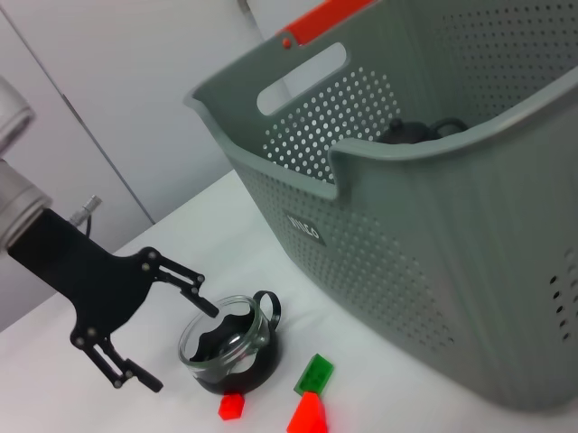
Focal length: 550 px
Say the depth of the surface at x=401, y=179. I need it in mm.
235 millimeters.
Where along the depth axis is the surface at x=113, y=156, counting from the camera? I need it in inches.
32.6 inches.
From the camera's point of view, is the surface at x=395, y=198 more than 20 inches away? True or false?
False.
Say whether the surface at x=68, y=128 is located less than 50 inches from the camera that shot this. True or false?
True.
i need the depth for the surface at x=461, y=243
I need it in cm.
24.4 centimeters.
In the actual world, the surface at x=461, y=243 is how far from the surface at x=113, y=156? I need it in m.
0.688 meters.
